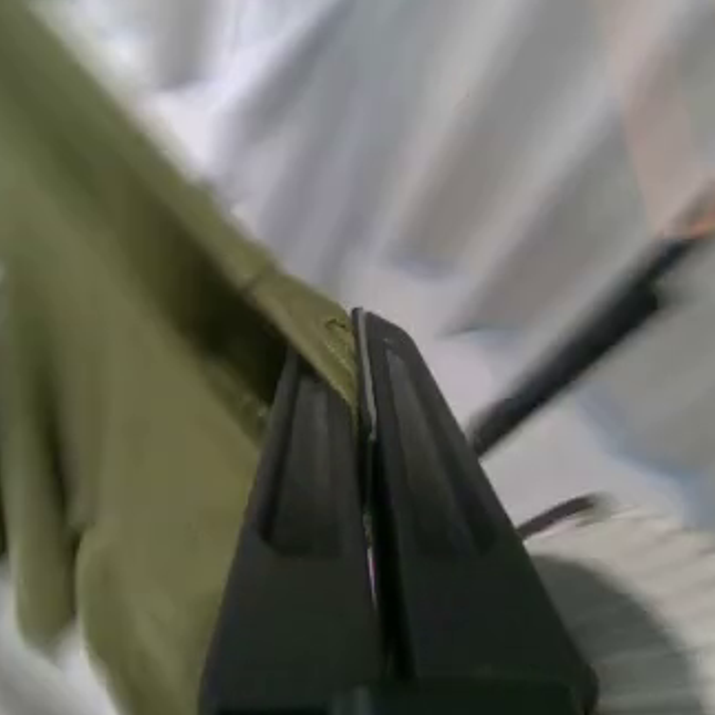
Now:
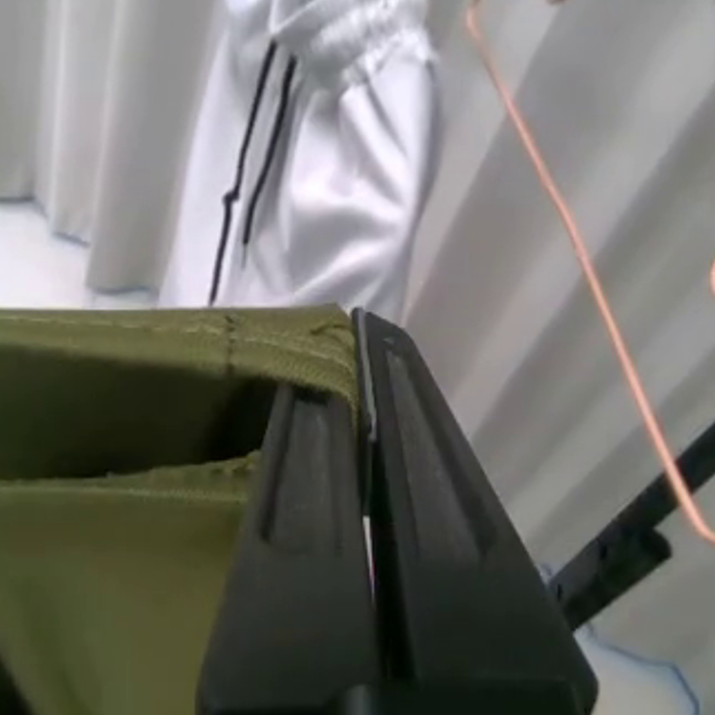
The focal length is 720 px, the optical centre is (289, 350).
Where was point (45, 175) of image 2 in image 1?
out of view
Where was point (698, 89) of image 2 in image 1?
out of view
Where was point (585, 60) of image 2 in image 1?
out of view
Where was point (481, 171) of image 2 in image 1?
out of view
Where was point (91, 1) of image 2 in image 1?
out of view
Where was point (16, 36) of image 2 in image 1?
out of view
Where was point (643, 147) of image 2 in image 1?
out of view
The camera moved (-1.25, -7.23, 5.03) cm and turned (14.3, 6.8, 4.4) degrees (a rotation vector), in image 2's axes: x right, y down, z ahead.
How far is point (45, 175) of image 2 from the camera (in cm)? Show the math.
Same point in image 1: out of view, so can't triangulate
Estimated depth ≈ 165.7 cm
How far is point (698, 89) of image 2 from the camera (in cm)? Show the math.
Same point in image 1: out of view, so can't triangulate
Estimated depth ≈ 82.6 cm
